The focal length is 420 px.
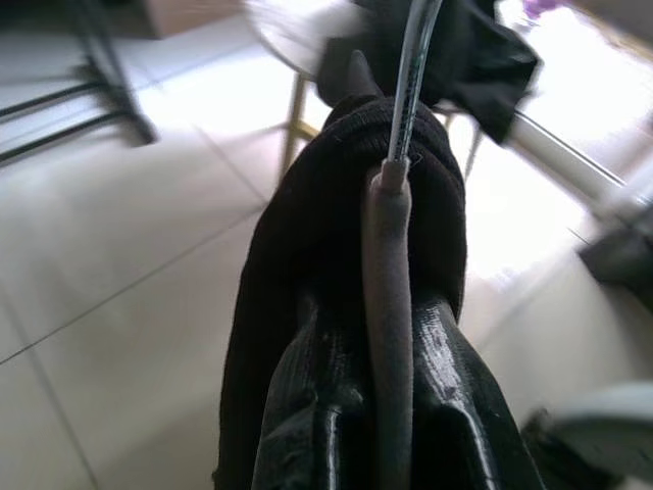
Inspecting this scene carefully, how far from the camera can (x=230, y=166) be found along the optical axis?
3.379 ft

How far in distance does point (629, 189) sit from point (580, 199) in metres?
0.111

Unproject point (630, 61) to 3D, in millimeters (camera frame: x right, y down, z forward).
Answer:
(905, -562, 1170)

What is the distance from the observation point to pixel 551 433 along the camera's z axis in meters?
0.398

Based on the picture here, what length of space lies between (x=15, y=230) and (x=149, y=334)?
42.0 cm

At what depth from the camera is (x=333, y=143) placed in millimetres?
84

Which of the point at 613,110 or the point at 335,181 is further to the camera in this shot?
the point at 613,110

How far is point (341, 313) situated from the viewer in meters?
0.065

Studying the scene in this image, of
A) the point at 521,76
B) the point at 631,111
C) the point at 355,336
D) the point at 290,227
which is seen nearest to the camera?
the point at 355,336

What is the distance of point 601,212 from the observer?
1077mm

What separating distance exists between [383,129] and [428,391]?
0.166 ft

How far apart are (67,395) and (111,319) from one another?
0.520 ft

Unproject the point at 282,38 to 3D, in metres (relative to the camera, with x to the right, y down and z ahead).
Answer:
(-0.064, -0.311, 0.587)

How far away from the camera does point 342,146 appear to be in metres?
0.083

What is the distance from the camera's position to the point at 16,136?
40.94 inches

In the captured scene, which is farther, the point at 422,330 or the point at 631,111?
the point at 631,111

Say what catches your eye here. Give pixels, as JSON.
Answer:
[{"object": "hanger", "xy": [391, 265]}]

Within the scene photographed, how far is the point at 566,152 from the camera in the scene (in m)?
1.132
